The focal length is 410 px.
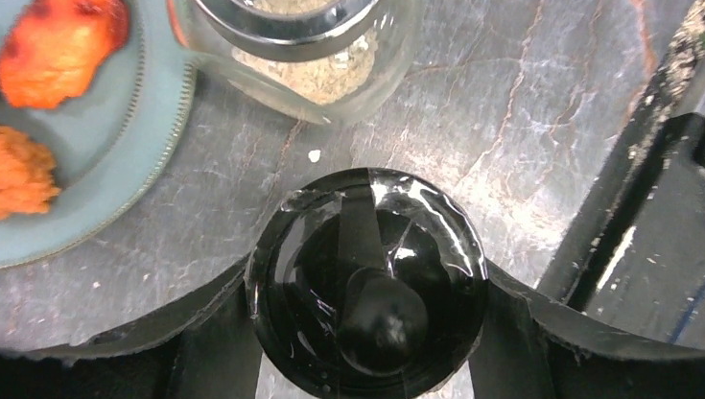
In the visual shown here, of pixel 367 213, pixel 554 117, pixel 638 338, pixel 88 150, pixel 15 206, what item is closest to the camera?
pixel 638 338

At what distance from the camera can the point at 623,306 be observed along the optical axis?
0.238 meters

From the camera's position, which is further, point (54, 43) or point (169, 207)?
point (169, 207)

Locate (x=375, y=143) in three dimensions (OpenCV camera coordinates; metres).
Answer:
(0.013, -0.031, 0.231)

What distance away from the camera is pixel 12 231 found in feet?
0.672

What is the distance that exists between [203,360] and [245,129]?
0.164 metres

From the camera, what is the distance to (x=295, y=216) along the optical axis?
0.362 feet

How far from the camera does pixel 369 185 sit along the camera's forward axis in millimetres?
111

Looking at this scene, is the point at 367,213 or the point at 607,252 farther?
the point at 607,252

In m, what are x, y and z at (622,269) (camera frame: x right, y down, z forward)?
(0.162, 0.042, 0.238)

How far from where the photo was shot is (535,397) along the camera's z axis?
0.078 meters

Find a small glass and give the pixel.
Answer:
(367, 285)

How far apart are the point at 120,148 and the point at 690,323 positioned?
0.338 m

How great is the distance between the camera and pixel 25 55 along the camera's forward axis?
0.633 feet

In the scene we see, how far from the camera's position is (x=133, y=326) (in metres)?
0.083

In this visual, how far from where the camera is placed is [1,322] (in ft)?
0.739

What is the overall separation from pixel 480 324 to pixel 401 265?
29 millimetres

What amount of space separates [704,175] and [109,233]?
345 mm
